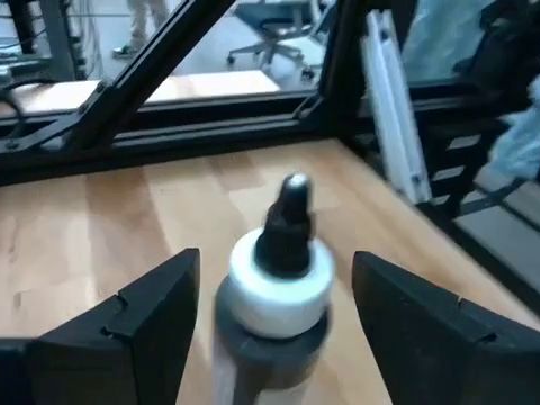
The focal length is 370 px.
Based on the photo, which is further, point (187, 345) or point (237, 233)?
point (237, 233)

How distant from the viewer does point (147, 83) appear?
0.257 metres

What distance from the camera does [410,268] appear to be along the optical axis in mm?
238

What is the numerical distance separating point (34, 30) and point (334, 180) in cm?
258.8

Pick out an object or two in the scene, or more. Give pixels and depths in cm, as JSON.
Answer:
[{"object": "upright white-capped food coloring bottle", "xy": [275, 280], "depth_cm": 8.1}]

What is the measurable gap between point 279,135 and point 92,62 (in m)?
2.383

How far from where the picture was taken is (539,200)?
173.7 centimetres

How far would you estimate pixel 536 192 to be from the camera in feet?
5.866

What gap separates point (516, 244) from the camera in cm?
147.2

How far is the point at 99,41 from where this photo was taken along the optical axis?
105.55 inches

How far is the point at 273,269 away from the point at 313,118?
282 mm

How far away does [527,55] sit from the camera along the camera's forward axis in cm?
42.5

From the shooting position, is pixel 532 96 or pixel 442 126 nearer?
pixel 442 126

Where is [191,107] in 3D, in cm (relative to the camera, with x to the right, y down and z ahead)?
(-7.5, -9.0, 34.4)

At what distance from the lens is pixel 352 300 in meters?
0.212

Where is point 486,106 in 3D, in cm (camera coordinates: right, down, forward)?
(25.3, -11.3, 43.8)

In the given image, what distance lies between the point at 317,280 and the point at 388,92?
0.837ft

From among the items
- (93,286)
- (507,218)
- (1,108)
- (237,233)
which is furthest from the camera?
(507,218)
